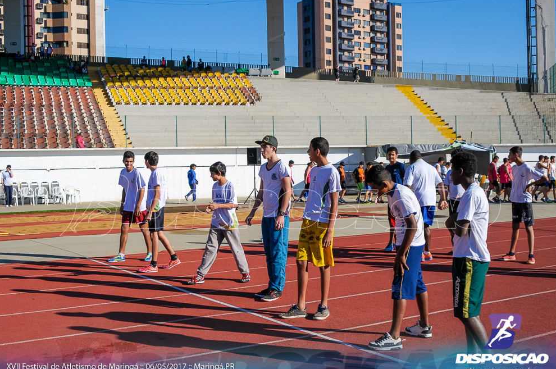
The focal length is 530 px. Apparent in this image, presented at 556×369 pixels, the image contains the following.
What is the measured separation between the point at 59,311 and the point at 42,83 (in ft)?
104

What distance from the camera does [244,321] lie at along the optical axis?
605 centimetres

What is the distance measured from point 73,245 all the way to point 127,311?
6510 millimetres

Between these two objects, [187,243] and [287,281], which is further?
[187,243]

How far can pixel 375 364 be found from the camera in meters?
4.64

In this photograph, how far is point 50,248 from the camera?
11.8 meters

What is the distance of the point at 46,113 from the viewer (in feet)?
96.7

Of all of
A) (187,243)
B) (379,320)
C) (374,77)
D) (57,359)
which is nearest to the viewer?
(57,359)

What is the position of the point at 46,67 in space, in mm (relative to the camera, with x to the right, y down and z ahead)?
(-16781, -8504, 38116)

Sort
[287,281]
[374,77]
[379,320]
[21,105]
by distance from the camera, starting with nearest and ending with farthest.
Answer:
[379,320] → [287,281] → [21,105] → [374,77]

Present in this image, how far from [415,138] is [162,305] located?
28.9 m

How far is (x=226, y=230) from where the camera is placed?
8043 millimetres

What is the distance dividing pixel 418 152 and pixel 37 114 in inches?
1014

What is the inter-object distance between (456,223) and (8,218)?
18578 millimetres

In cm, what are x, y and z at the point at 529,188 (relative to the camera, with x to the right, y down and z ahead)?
(451, 8, 944)

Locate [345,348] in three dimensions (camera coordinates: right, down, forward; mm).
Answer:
(646, 1580, 5074)

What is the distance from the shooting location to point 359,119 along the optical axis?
3365 cm

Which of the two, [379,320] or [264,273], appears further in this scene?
[264,273]

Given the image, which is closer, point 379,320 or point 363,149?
point 379,320

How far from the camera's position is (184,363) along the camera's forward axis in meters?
4.73

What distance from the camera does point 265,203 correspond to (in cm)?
706

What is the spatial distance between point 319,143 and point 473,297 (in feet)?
8.30

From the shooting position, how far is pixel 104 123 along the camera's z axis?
29584 millimetres
